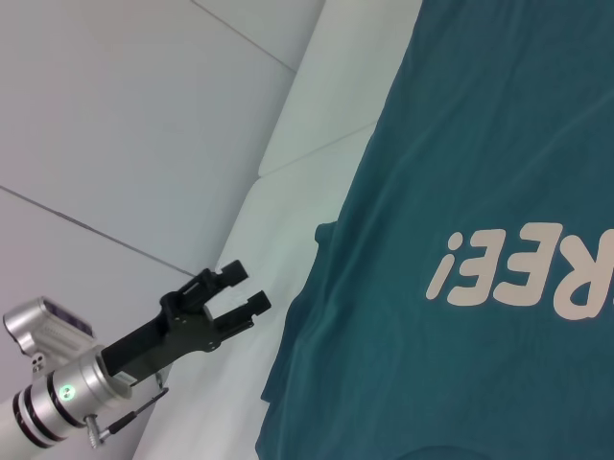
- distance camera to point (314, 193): 68.0 centimetres
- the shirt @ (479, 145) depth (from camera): 44.2 centimetres
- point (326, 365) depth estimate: 46.9 centimetres
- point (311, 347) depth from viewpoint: 48.4 centimetres
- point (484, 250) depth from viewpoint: 38.3 centimetres
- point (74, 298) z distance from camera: 79.6 centimetres
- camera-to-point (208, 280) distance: 50.9 centimetres
